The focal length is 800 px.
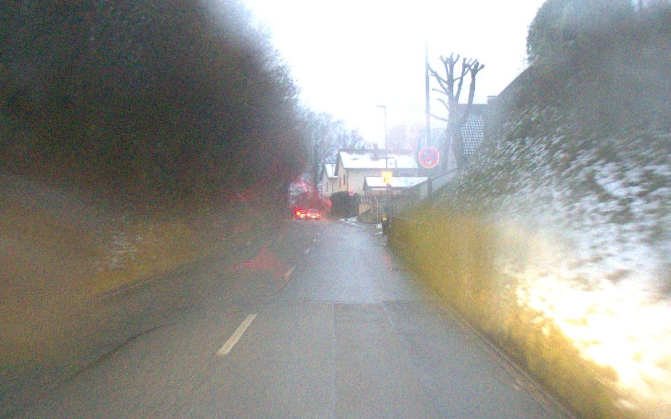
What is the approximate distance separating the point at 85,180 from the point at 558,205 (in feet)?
40.6

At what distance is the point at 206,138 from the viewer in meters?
29.9

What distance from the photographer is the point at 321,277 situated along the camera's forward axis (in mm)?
17610

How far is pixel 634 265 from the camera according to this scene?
22.3 feet

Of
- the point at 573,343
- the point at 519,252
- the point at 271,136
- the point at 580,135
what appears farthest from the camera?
the point at 271,136

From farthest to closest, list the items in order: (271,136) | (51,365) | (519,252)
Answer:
1. (271,136)
2. (519,252)
3. (51,365)

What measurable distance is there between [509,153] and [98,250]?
8.12m

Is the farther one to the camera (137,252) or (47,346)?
(137,252)

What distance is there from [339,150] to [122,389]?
48.8m

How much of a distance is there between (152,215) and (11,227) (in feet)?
28.9

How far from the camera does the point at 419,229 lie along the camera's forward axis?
20970 mm

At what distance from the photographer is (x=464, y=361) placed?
803cm

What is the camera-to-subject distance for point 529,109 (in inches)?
642

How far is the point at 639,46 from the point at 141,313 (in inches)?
314

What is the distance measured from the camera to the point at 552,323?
23.9 ft

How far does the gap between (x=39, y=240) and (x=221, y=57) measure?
7251mm

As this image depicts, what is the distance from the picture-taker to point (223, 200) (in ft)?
115

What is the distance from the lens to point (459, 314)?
11.0 metres

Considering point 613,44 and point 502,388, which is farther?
point 613,44

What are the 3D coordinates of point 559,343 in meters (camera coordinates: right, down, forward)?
(1.91, 1.09, 6.85)

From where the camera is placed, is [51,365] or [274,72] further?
[274,72]

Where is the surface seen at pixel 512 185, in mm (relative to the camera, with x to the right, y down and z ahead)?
(2860, -372, 12976)

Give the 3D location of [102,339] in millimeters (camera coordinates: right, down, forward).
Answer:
(-2809, 1491, 9715)
